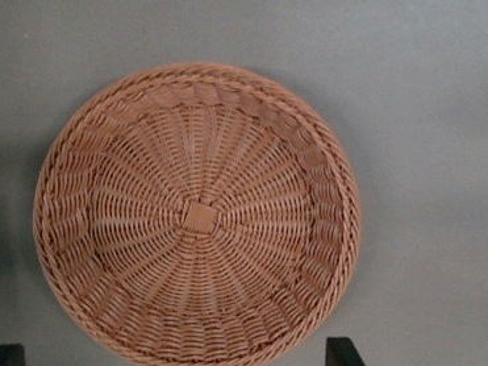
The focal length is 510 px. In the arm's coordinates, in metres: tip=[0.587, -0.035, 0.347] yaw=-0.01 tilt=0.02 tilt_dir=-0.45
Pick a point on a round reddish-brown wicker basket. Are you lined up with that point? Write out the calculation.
Round reddish-brown wicker basket: pixel (197, 213)
Spot straight below the gripper: (227, 170)
Offset right in the picture ≈ -0.031 m
Offset up in the picture ≈ -0.042 m
Picture right, in the arm's axes = (cos(yaw), sin(yaw)) = (cos(-0.01), sin(-0.01)) = (1.000, -0.010)
Picture up, in the arm's axes = (-sin(yaw), cos(yaw)) = (0.010, 1.000)
Move = offset right × picture right + offset up × picture up = -0.031 × (1.000, -0.010) + (-0.042) × (0.010, 1.000) = (-0.031, -0.042) m
New position = tip + move = (0.587, -0.035) + (-0.031, -0.042) = (0.556, -0.077) m
Distance to move = √((-0.031)² + (-0.042)²) = 0.052 m
Lined up (within 0.02 m)? 0.052 ≥ 0.02, so no
